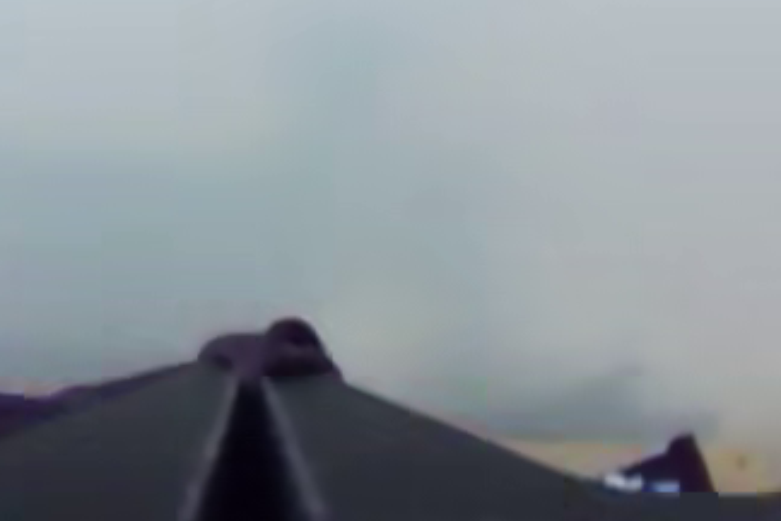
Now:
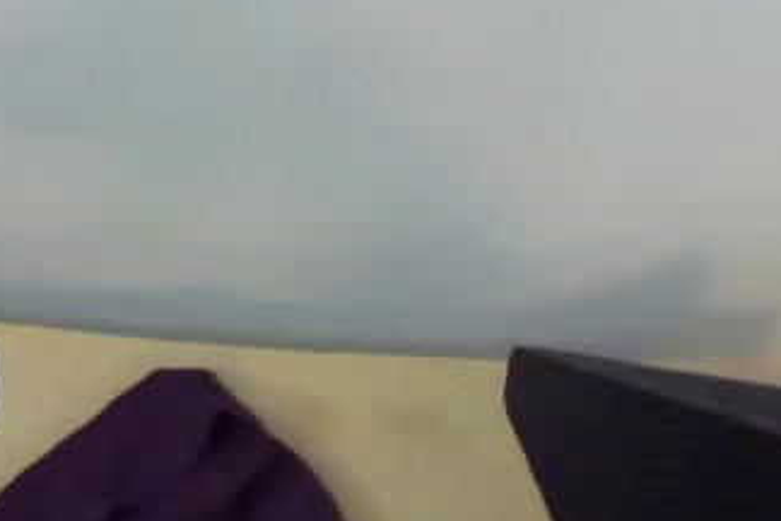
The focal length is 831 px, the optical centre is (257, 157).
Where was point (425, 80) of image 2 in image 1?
[341, 261]
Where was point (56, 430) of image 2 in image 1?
hidden
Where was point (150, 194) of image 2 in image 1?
[180, 335]
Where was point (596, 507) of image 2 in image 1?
on the gripper
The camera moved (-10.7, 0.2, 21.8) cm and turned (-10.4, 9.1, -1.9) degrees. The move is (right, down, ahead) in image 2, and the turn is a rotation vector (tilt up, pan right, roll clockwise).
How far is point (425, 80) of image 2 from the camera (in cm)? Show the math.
Same point in image 1: (341, 261)
Lens distortion: small
Corrected for the turn = (341, 261) rotated by (10.4, -9.1, 1.9) degrees = (207, 110)
Parallax in x = 207 - 425 = -218 px
Pixels from centre = 207 - 257 = -50 px
Depth = (focal length * move right - pixels from centre * move ahead) / parallax = (831 * (-10.7) - (-50) * 21.8) / (-218) = (-8891.7 - (-1090)) / (-218) = -7801.7 / (-218) = 35.8 cm
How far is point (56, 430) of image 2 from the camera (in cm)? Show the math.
Same point in image 1: hidden, so can't triangulate
Depth ≈ 34.2 cm
